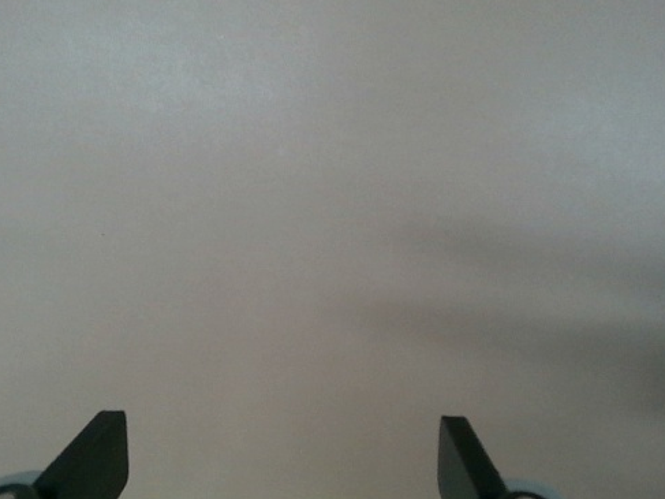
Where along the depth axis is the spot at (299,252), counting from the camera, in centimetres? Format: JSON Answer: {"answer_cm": 59.9}
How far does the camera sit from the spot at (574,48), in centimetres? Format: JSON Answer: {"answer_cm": 55.4}
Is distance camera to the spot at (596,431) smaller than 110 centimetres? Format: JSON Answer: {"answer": true}
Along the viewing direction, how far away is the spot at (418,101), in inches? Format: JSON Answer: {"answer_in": 22.3}
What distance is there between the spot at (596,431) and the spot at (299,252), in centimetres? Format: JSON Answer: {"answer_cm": 41.2}
